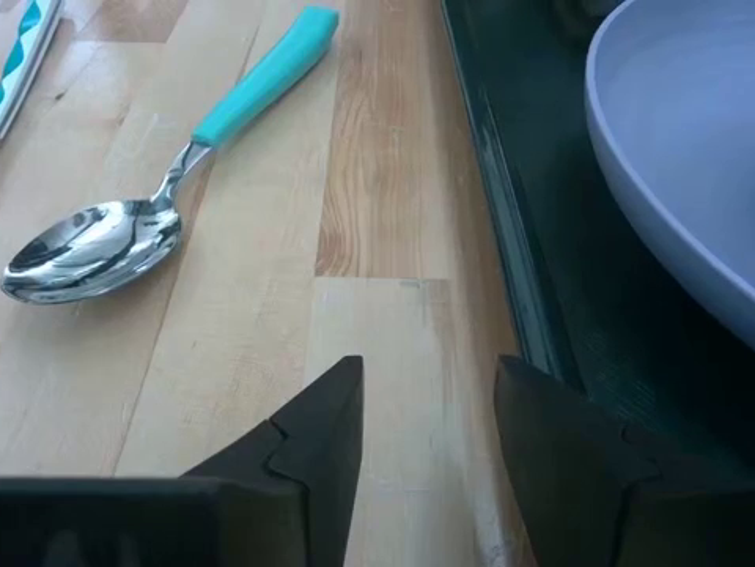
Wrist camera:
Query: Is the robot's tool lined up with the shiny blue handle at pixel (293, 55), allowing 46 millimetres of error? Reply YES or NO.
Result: NO
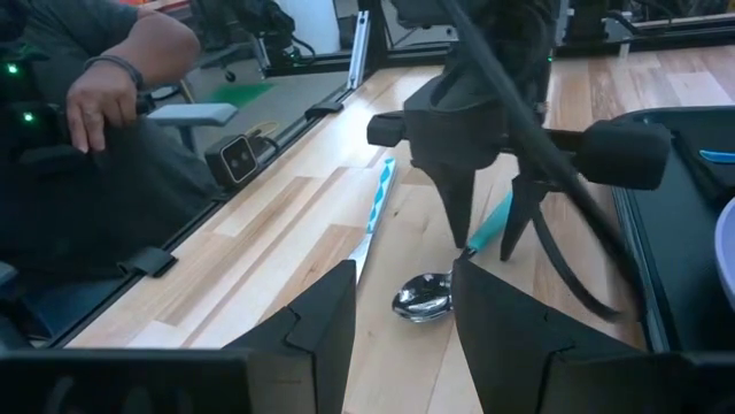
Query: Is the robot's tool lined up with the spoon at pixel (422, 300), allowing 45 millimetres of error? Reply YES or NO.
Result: NO
